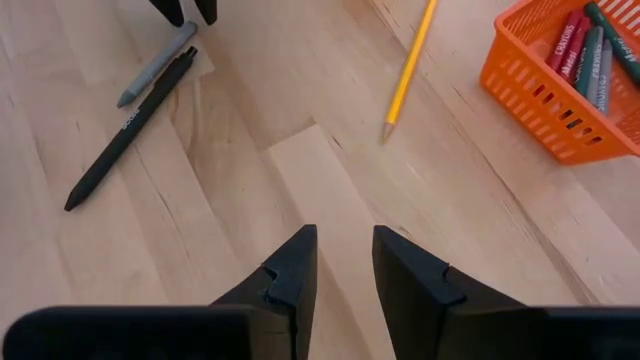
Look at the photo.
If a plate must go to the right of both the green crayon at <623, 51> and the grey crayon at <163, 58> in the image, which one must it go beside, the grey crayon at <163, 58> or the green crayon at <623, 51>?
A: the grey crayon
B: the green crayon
B: the green crayon

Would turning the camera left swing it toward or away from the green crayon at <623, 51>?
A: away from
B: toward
A: away from

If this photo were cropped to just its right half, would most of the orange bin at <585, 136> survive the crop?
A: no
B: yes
B: yes

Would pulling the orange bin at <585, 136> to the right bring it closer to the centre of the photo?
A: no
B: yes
A: no

